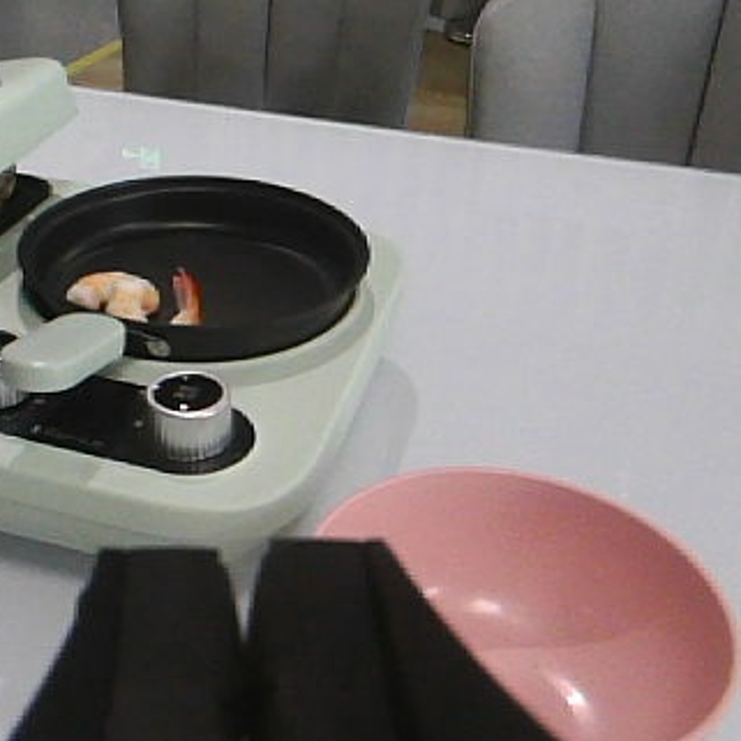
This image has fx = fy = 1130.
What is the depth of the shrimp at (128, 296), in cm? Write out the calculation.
Physical size ≈ 4.1 cm
Opposite edges: (73, 281), (158, 305)
Size in pixels = sqrt((158 - 73)^2 + (305 - 281)^2) = 88 px
Distance from the camera = focal length * physical size / size in pixels = 1130 * 4.1 / 88 = 52.6 cm
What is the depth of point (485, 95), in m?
1.23
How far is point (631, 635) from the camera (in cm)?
38.6
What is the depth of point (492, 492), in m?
0.41
